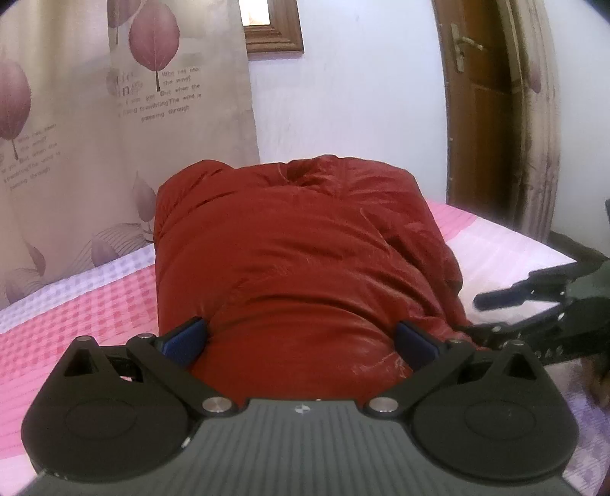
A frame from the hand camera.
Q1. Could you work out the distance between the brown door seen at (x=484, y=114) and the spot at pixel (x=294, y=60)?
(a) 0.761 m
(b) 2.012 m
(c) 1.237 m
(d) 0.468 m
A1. (a) 0.761 m

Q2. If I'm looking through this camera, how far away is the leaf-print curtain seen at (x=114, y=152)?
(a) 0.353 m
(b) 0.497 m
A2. (a) 0.353 m

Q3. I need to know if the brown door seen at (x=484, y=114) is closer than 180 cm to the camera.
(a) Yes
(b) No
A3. (a) Yes

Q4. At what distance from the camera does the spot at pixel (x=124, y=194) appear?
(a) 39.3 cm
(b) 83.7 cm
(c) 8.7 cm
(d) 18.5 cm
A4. (a) 39.3 cm

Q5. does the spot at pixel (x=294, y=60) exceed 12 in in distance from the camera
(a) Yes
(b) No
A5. (a) Yes

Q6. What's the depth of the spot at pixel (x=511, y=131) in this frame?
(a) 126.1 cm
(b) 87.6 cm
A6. (b) 87.6 cm

